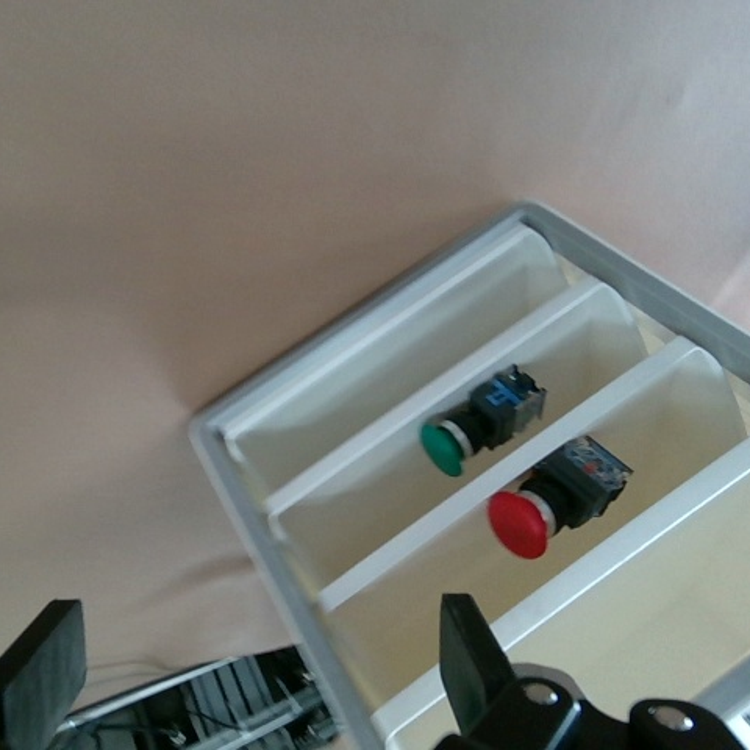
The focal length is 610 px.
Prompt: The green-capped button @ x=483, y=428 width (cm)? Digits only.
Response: 3.6

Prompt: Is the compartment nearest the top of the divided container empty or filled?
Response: Empty

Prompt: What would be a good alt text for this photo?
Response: A robot gripper above a divided container holding a green push button and a red push button in separate compartments.

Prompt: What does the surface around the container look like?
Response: Plain, pale pinkish-beige surface

